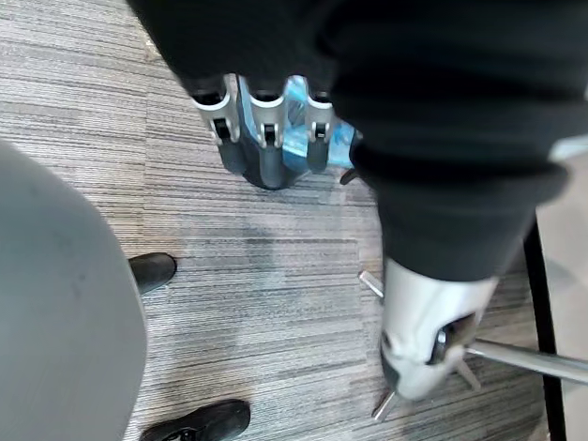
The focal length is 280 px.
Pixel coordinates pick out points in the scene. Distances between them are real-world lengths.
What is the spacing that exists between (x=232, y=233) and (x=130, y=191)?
0.20m

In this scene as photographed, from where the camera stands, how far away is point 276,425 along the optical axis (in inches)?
21.46

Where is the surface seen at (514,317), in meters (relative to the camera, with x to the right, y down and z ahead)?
(0.649, 0.285, 0.804)

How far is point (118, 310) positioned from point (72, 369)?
34 mm

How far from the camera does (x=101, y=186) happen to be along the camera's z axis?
1.707 feet

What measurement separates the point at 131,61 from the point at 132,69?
18 mm

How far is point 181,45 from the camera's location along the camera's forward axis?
6.8 centimetres

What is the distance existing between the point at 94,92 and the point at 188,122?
165mm

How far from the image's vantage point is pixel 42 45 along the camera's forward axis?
53.3cm

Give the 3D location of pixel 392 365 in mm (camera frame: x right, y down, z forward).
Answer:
(31, 46, 88)

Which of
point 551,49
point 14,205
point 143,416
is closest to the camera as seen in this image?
point 551,49

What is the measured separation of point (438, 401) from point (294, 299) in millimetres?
459

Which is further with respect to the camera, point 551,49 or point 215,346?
point 215,346

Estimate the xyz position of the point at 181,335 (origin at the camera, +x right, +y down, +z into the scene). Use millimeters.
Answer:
(-203, 209, 519)

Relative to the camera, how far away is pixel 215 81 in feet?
0.33

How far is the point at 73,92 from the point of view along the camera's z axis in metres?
0.54

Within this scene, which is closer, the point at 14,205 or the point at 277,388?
the point at 14,205

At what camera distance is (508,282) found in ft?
2.71

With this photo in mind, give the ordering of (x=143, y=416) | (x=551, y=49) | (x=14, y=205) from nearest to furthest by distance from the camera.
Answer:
(x=551, y=49)
(x=14, y=205)
(x=143, y=416)

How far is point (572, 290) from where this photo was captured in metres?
0.77

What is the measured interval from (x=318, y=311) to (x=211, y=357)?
23.4cm

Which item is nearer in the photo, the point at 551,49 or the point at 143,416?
the point at 551,49

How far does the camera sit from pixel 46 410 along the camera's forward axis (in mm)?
105
